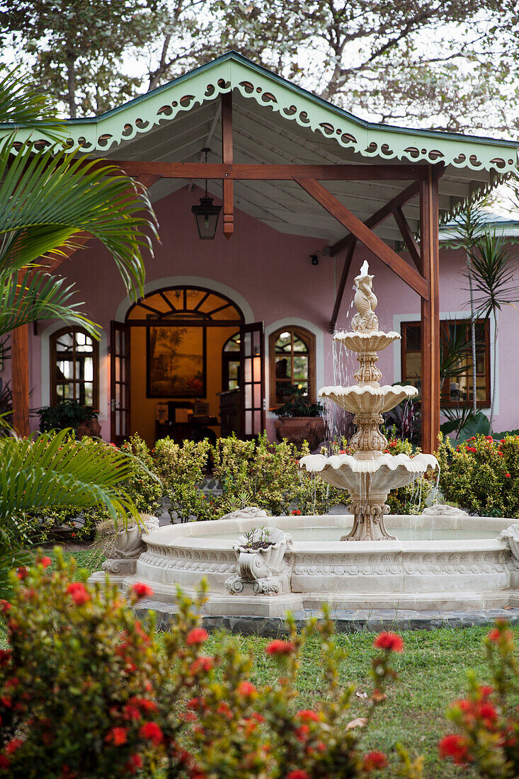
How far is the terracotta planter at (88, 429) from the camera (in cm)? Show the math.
Endpoints: (77, 428), (100, 428)
Actual span ≈ 35.8 cm
Span in the image = 100 - 77 = 23 px
Focal length ≈ 780 px
Distance from the camera = focal length * actual span / span in the image = 780 * 35.8 / 23 = 1214.1 cm
